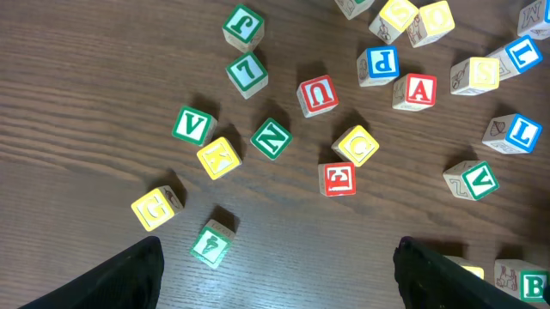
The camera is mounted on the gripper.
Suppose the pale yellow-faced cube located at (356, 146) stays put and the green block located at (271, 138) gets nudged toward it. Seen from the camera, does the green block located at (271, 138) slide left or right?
Right
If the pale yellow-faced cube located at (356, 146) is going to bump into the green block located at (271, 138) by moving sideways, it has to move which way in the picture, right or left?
Left
